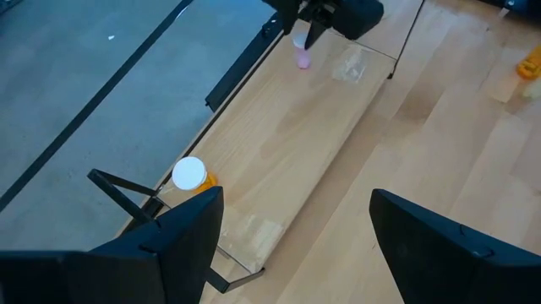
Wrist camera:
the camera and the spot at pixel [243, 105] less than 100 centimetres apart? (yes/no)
Yes

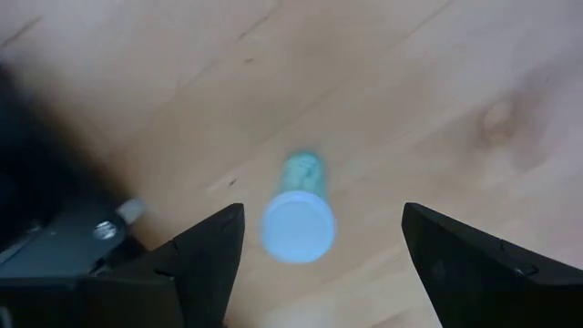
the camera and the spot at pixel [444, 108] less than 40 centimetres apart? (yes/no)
Yes

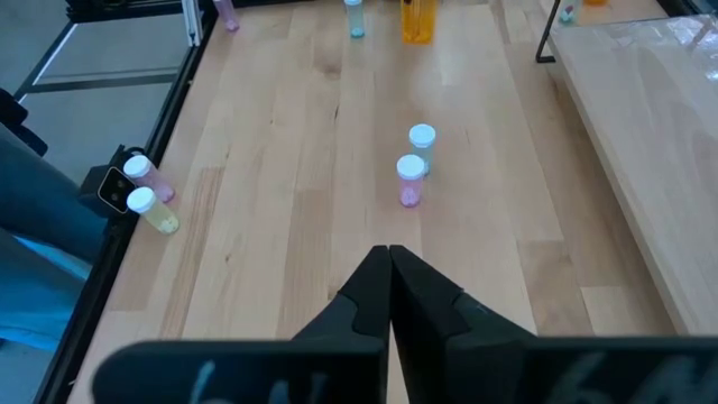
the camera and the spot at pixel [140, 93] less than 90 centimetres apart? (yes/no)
No

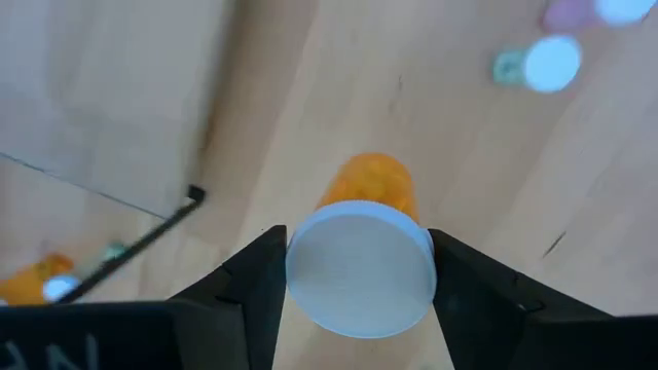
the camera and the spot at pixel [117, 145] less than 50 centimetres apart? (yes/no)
Yes

